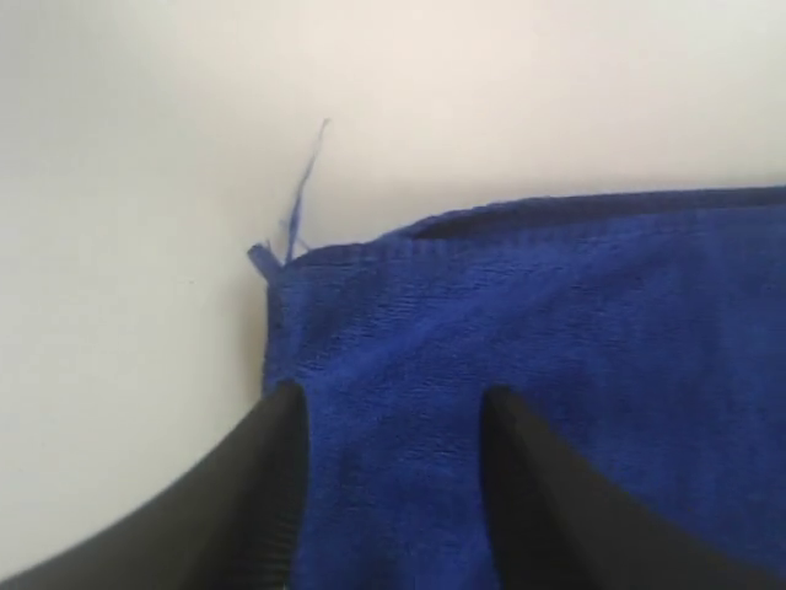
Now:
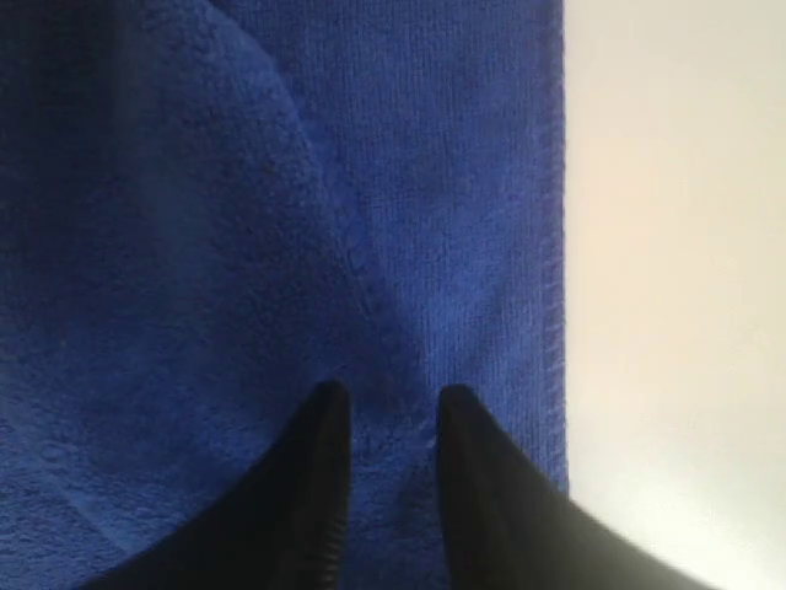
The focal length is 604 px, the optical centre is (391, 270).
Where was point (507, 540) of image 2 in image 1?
on the gripper
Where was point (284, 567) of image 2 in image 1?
on the gripper
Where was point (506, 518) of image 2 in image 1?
on the gripper
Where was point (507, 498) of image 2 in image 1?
on the gripper
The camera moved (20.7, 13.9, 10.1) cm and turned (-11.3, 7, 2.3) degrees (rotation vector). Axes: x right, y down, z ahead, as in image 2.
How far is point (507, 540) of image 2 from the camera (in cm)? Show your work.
In image 1: it moves with the camera, so can't triangulate
Depth ~ 6.8 cm
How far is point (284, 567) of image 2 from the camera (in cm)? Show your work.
In image 1: it moves with the camera, so can't triangulate
Depth ~ 6.1 cm
